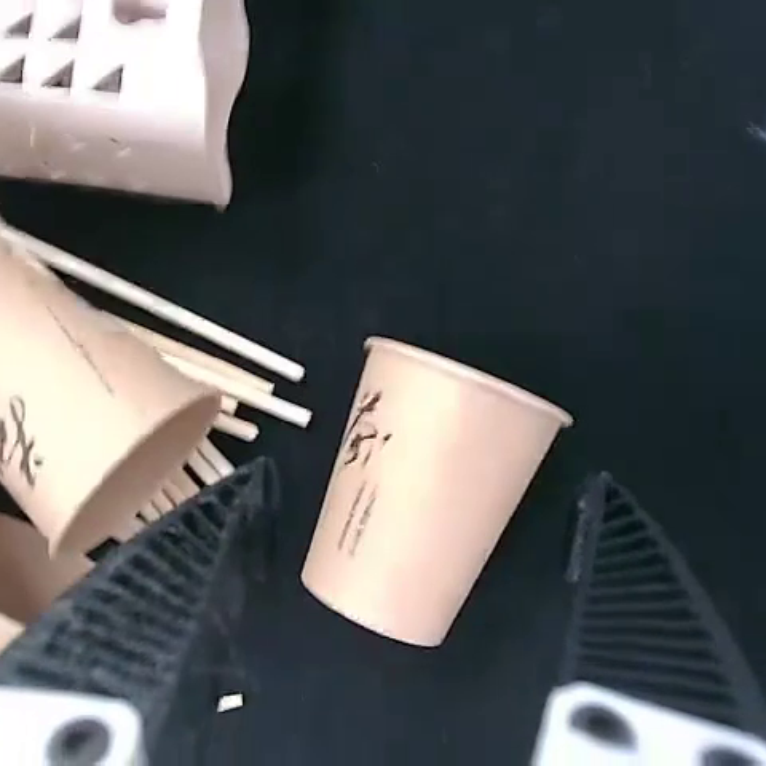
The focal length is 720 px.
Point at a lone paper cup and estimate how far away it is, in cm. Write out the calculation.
Location: (436, 529)
Edges: (335, 460), (501, 534)
Apparent size = sqrt((501 - 335)**2 + (534 - 460)**2) = 182 px
True size ~ 6.0 cm
Depth = focal length * true size / apparent size = 720 * 6.0 / 182 = 23.7 cm
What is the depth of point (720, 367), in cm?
28.4
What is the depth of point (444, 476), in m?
0.222
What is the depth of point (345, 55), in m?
0.298
